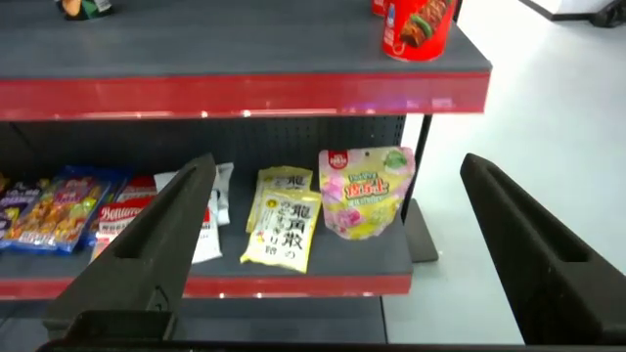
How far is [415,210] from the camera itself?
4.312 ft

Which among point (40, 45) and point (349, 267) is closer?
point (40, 45)

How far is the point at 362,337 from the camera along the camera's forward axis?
90.4cm

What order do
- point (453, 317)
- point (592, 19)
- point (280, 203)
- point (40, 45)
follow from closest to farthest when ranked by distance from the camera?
point (40, 45), point (280, 203), point (453, 317), point (592, 19)

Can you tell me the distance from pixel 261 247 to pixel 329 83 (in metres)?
0.409

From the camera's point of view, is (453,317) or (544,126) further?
(544,126)

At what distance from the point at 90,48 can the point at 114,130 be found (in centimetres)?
42.1

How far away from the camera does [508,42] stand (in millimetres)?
2360

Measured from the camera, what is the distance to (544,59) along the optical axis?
2208 millimetres

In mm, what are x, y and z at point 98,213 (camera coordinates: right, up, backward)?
(-471, -83, -704)

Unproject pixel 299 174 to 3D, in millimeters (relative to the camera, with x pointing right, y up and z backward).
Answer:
(-33, 3, -794)

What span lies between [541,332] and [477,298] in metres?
1.160

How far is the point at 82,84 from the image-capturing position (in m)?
0.306

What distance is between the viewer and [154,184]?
773 mm

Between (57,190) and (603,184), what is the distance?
79.86 inches

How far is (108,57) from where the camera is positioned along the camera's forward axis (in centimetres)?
34.0

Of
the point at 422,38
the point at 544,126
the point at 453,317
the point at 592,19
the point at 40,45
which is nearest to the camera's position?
the point at 422,38

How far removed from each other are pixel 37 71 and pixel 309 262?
48.7 centimetres

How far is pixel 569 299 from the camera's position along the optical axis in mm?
69

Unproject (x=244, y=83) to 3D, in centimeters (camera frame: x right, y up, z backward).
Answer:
(-6.5, 8.7, -30.3)

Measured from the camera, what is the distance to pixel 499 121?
1748 mm

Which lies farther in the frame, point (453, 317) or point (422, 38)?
point (453, 317)

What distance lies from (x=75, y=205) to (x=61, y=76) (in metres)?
0.507
